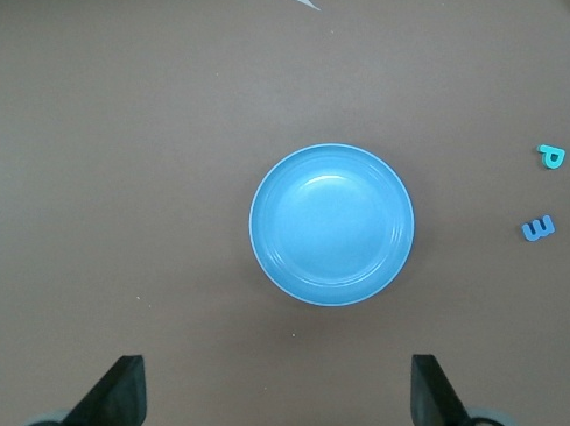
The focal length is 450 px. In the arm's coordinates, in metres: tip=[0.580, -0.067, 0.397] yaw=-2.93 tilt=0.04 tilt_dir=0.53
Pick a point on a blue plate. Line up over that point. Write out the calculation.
Blue plate: at (331, 226)
Where the gripper would land: (312, 212)
Gap right in the picture ≈ 0.023 m
Gap up in the picture ≈ -0.017 m
Picture right, in the arm's axes = (cos(yaw), sin(yaw)) = (cos(-2.93), sin(-2.93)) = (-0.978, -0.210)
Picture up, in the arm's axes = (-sin(yaw), cos(yaw)) = (0.210, -0.978)
Move = gap right × picture right + gap up × picture up = 0.023 × (-0.978, -0.210) + (-0.017) × (0.210, -0.978) = (-0.026, 0.012) m
Goal = tip + move = (0.580, -0.067) + (-0.026, 0.012) = (0.554, -0.055) m
Distance to move = √((-0.026)² + 0.012²) = 0.029 m
Lined up before moving (within 0.02 m)? 0.029 ≥ 0.02, so no
